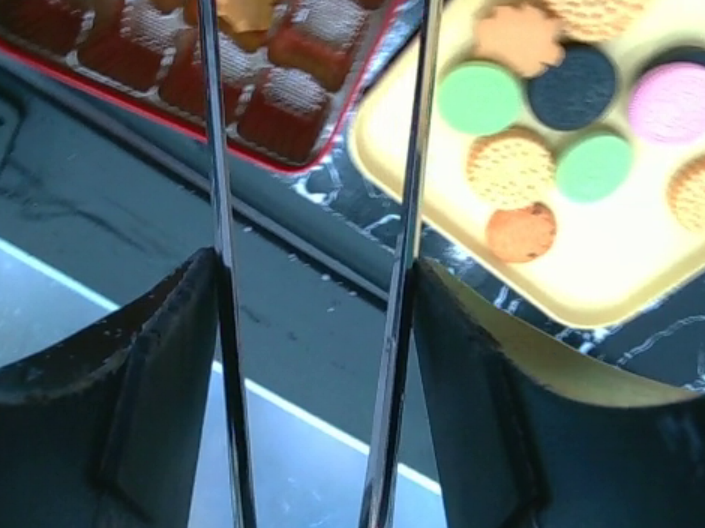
Query: Which vertical line of a 3x3 composition grid lies closer to the round green cookie at (x=482, y=95): right or left?
Result: right
Query: Suppose a bug flipped the camera feed horizontally. Would the pink cookie at (x=678, y=101) then show up to the left or right of the round green cookie at (x=482, y=95)?
Result: left
